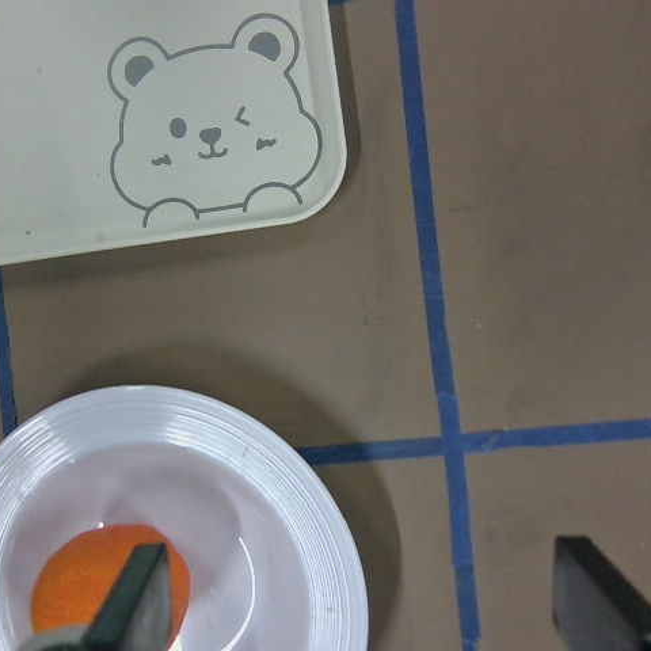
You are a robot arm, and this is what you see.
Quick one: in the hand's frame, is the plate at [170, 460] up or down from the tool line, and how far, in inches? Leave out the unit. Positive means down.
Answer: 1.2
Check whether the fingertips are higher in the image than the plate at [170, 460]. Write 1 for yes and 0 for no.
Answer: 0
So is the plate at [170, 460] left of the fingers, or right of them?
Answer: left
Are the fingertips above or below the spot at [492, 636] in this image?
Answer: above
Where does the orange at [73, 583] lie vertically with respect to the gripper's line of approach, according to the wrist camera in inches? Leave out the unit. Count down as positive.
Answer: 2.9
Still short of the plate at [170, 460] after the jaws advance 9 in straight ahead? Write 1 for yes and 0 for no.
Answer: 0
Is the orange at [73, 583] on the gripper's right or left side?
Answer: left
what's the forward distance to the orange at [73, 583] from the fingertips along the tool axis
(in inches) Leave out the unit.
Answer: 4.7
